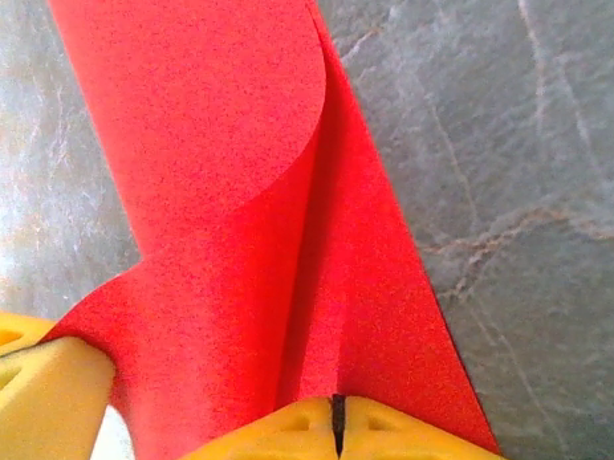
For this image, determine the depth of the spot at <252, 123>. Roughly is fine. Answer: 9 centimeters
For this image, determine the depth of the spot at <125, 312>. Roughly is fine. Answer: 11 centimeters
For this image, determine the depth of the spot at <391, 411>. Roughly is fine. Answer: 8 centimeters
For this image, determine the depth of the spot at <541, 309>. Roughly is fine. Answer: 6 centimeters
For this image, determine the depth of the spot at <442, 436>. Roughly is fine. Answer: 7 centimeters
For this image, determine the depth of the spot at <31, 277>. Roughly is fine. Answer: 31 centimeters
